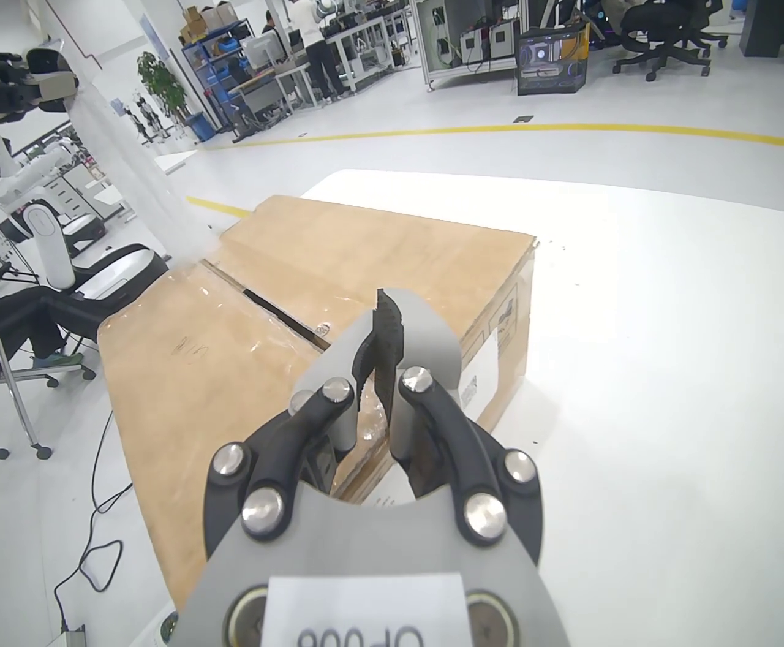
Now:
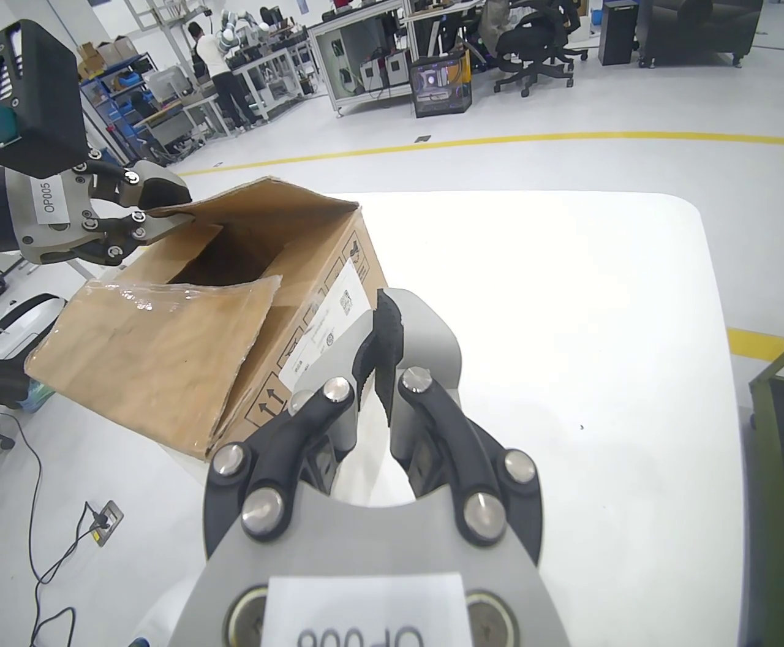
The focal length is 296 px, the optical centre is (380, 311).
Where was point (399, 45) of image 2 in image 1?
[507, 15]
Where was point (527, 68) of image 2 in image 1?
[654, 50]
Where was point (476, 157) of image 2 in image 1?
[585, 144]
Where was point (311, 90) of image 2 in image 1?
[402, 62]
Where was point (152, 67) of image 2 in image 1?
[250, 34]
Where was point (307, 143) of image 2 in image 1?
[393, 117]
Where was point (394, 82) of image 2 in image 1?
[496, 55]
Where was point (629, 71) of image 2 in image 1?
[775, 66]
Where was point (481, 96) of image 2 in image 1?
[597, 76]
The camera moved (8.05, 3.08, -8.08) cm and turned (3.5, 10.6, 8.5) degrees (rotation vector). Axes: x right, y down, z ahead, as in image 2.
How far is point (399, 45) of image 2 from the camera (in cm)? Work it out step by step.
Same point in image 1: (507, 15)
Lens distortion: too large to triangulate
Depth ~ 312.6 cm
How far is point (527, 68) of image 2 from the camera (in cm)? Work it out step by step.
Same point in image 1: (654, 50)
Lens distortion: too large to triangulate
Depth ~ 247.7 cm
